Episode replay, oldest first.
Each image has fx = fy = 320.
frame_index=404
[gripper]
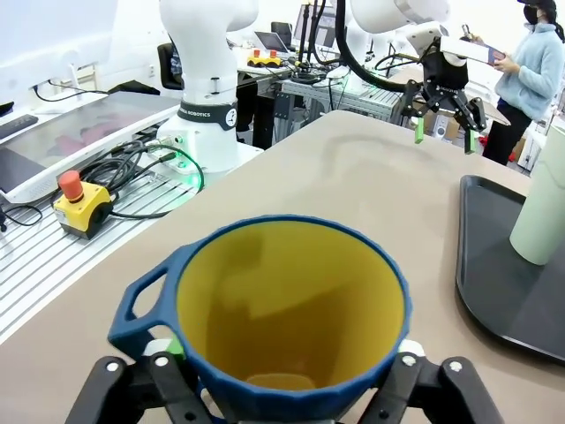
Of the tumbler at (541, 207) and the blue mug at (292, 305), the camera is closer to the blue mug.
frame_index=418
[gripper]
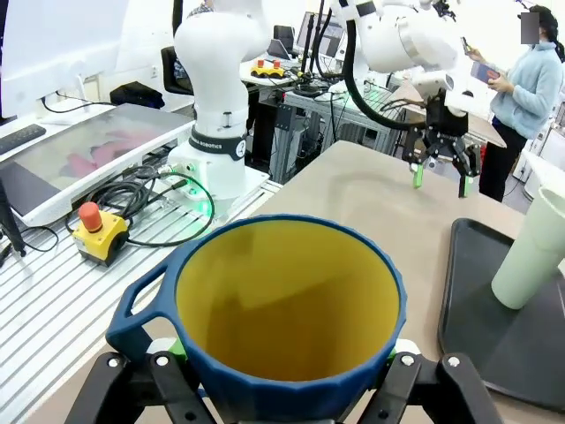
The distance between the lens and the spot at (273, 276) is 5.6 in.
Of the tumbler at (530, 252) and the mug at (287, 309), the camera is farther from the tumbler.
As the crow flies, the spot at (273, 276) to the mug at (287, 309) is 0.8 in.
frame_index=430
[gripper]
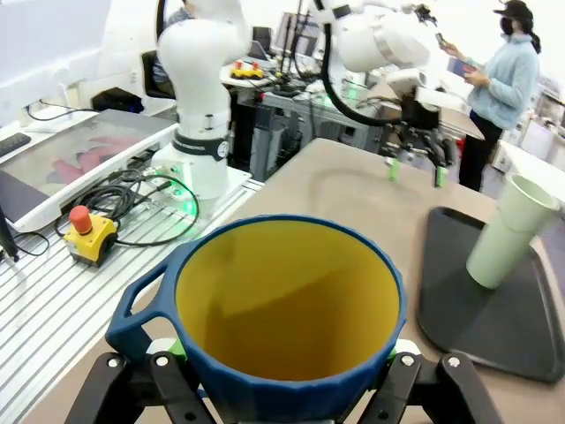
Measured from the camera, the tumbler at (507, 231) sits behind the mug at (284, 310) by 7.9 in.
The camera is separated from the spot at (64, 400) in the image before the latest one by 7.9 in.
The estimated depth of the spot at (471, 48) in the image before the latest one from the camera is 61.4 in.
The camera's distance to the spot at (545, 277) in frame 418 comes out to 12.5 in.
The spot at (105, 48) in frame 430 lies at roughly 83.9 in from the camera.
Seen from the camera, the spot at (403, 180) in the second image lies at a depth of 24.5 in.
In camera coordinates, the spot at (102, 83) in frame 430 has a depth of 89.1 in.
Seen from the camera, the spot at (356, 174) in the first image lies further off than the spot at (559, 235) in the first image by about 6.5 in.
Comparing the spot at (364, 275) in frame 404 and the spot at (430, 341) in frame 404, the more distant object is the spot at (430, 341) in frame 404.
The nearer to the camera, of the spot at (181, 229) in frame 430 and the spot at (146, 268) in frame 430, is the spot at (146, 268) in frame 430.
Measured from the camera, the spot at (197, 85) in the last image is 22.0 in away.
